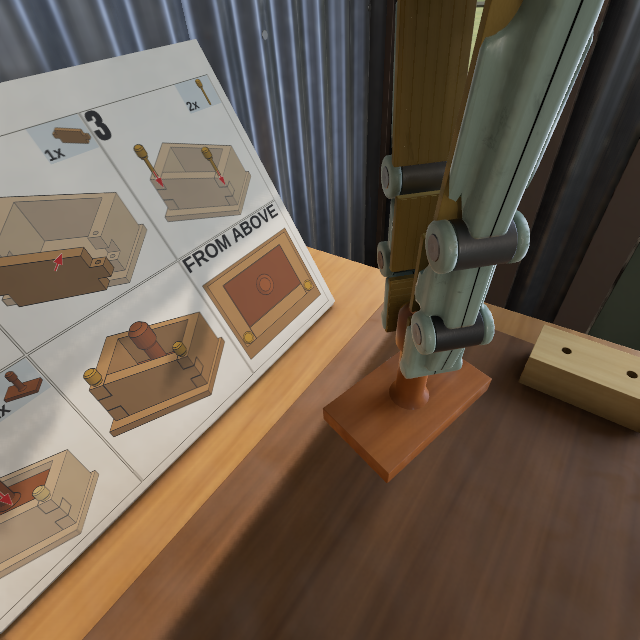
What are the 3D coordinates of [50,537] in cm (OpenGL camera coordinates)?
(-19.0, -15.3, -28.1)

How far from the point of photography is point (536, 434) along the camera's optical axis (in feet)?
1.104

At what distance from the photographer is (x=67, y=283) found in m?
0.296

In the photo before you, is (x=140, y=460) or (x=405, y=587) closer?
(x=405, y=587)

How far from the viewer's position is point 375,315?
457 millimetres

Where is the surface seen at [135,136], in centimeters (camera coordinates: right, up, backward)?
(-15.6, 15.5, -33.5)

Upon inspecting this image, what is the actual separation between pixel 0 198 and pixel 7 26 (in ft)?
0.567

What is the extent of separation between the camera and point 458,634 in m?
0.242

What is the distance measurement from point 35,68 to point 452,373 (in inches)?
17.28

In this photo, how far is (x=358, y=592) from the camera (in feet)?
0.856

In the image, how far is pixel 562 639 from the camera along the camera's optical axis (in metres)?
0.238

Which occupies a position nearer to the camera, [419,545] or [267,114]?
[419,545]

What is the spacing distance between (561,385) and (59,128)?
1.501ft

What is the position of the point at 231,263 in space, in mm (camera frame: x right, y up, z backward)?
(-87, 56, -391)

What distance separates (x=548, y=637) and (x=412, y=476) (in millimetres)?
120

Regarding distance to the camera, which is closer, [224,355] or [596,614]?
[596,614]

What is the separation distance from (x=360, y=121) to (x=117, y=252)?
0.692m

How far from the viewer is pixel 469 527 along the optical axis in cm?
28.6

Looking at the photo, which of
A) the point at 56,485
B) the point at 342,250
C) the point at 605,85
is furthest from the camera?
the point at 342,250

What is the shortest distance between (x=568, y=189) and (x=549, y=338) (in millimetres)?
597

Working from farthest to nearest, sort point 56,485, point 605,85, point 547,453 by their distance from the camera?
1. point 605,85
2. point 547,453
3. point 56,485

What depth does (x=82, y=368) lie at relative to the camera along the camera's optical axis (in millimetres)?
300

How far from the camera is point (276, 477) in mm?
322
